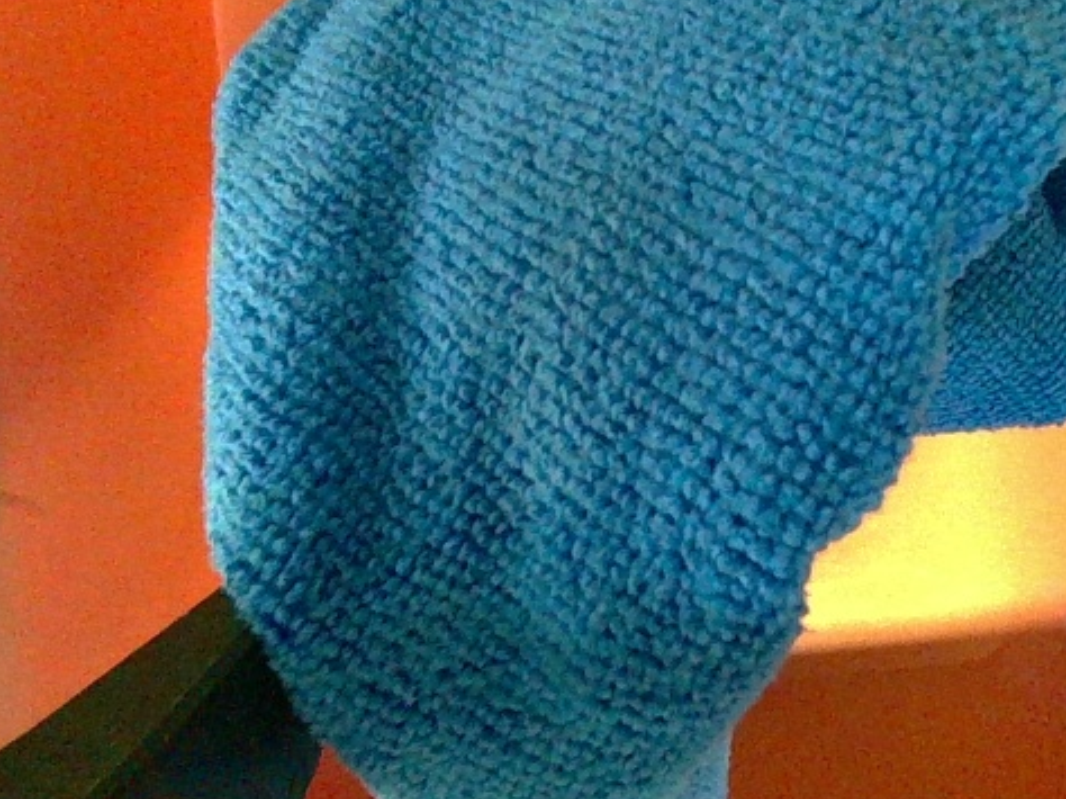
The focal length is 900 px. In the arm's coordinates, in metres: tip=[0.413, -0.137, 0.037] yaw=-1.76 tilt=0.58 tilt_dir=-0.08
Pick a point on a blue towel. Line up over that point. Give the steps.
Blue towel: pixel (639, 302)
Spot straight below the gripper: (708, 536)
Offset right in the picture ≈ -0.006 m
Offset up in the picture ≈ 0.023 m
Picture right, in the arm's axes = (cos(yaw), sin(yaw)) = (cos(-1.76), sin(-1.76)) = (-0.188, -0.982)
Picture up, in the arm's axes = (-sin(yaw), cos(yaw)) = (0.982, -0.188)
Move = offset right · picture right + offset up · picture up = -0.006 · (-0.188, -0.982) + 0.023 · (0.982, -0.188) = (0.024, 0.002) m
New position = tip + move = (0.413, -0.137) + (0.024, 0.002) = (0.437, -0.135) m
Distance to move = √(0.024² + 0.002²) = 0.024 m
Already lined up (within 0.02 m)? 0.024 ≥ 0.02, so no
